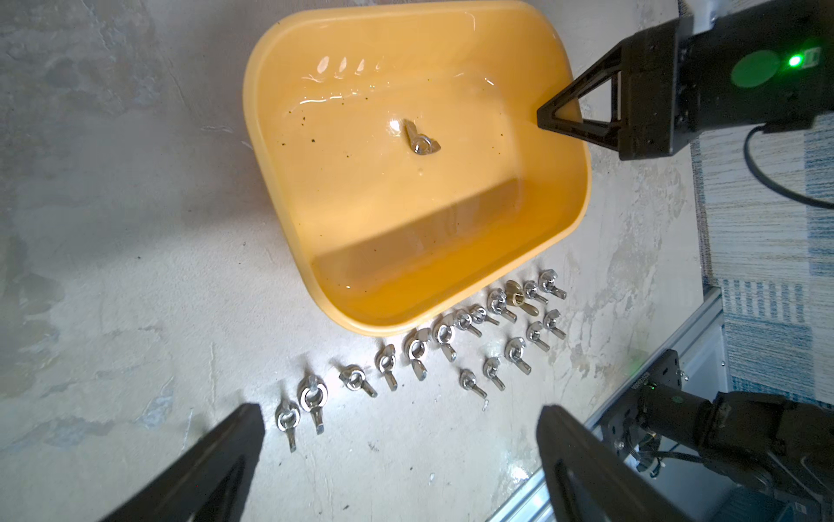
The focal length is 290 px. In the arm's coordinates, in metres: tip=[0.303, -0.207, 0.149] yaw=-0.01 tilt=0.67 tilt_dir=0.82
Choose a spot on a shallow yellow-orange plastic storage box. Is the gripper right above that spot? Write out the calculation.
Shallow yellow-orange plastic storage box: pixel (406, 229)
Spot straight below the gripper: (317, 329)
Gap right in the image: about 0.070 m
Gap up in the image: about 0.071 m
Image right, in the arm's axes = (cos(yaw), sin(yaw)) = (cos(-0.01), sin(-0.01)) = (1.000, -0.010)
Image up, in the arm's axes = (-sin(yaw), cos(yaw)) = (0.010, 1.000)
Move = gap right * image right + gap up * image up = 0.070 * (1.000, -0.010) + 0.071 * (0.010, 1.000) = (0.071, 0.070) m
Target = tip + move = (0.303, -0.207) + (0.071, 0.070) = (0.374, -0.137) m
Length of the move = sqrt(0.071^2 + 0.070^2) = 0.100 m
Lined up (within 0.02 m)? 0.100 >= 0.02, so no
